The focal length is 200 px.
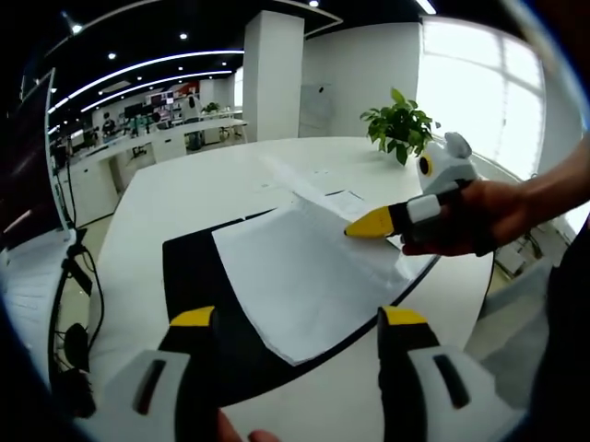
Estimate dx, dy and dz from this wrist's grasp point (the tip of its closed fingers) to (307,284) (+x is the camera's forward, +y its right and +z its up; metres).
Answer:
(0.157, 0.011, -0.033)

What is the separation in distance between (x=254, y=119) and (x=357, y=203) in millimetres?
2645

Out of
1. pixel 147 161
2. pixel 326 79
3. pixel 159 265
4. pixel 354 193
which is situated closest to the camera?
pixel 159 265

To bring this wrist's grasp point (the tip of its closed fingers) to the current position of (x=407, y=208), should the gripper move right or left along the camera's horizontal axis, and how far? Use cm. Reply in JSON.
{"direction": "right", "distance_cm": 10.0}

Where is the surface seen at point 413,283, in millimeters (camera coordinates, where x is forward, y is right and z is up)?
(278, 197, -106)

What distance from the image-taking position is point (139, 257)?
28.6 cm

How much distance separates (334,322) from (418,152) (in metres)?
0.966

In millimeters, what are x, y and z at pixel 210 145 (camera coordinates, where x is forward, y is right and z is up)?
(4131, -2108, 1820)

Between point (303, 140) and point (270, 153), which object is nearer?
point (270, 153)

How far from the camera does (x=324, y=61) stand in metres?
2.566

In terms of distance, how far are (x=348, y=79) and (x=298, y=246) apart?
318.1cm

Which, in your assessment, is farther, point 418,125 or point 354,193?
point 418,125

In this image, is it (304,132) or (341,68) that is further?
(304,132)

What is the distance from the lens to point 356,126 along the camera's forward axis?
2.664 metres

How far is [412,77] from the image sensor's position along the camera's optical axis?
1657 millimetres

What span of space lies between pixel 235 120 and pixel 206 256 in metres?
2.685

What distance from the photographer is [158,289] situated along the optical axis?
9.41 inches

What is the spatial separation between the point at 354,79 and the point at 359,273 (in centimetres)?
314.0

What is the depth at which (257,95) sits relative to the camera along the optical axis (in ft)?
7.477

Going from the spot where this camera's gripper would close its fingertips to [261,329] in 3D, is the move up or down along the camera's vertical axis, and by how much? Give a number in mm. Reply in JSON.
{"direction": "down", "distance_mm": 76}

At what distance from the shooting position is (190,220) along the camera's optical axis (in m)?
0.396

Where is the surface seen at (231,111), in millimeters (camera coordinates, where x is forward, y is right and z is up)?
(4591, -1836, 3045)

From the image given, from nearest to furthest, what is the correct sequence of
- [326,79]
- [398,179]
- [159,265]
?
[159,265] < [398,179] < [326,79]

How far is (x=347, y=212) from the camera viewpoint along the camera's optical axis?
434 millimetres

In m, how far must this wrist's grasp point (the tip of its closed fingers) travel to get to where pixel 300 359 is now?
0.119

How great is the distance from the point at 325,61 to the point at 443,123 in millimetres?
2277

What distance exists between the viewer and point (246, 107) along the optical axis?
261.0cm
